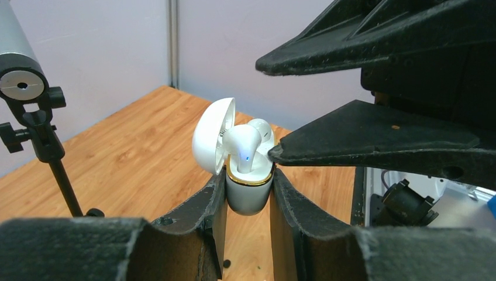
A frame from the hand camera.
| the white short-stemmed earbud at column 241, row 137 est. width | 1.6 centimetres |
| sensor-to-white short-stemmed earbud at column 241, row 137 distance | 11.1 centimetres |
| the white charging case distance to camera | 11.0 centimetres |
